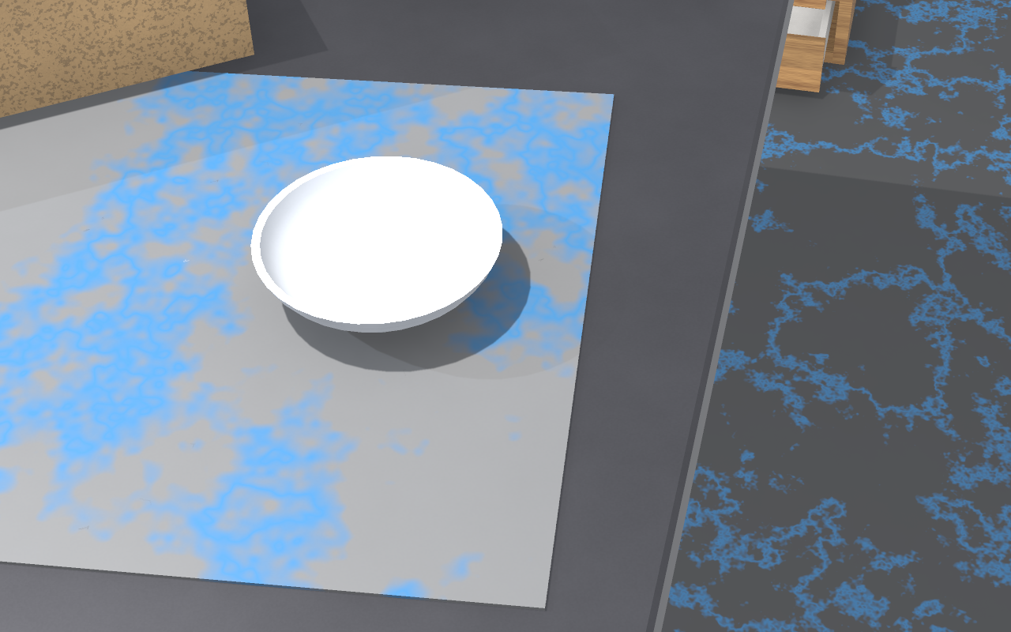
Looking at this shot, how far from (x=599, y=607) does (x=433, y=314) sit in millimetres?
117

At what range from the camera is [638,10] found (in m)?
0.73

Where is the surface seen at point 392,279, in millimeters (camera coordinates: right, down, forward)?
(-39, -13, 612)

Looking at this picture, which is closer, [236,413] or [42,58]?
[236,413]

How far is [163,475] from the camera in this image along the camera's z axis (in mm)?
556

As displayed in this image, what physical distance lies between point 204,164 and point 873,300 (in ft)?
4.49

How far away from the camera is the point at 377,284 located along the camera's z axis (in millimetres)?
610

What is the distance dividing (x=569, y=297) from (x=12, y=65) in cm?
23.8

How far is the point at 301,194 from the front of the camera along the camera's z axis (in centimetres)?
62.5

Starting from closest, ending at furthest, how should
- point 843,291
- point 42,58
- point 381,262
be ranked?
point 381,262
point 42,58
point 843,291

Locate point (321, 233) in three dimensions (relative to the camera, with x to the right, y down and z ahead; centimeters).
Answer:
(-6.5, -2.9, 62.7)

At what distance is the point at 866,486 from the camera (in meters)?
1.75

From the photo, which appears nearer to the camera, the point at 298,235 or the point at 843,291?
the point at 298,235

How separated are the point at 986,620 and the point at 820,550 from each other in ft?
0.54

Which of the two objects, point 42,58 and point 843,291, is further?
point 843,291

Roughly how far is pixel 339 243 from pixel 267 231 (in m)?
0.03

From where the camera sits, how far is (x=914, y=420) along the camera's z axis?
1805 millimetres

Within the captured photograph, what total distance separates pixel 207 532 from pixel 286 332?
0.09 m

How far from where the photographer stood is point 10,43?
2.200 feet

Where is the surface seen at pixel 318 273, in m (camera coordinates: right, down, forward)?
(-0.065, -0.015, 0.615)

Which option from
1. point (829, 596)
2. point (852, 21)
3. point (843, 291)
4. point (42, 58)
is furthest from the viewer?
point (852, 21)

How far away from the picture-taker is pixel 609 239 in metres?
0.63

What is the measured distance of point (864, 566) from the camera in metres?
1.67
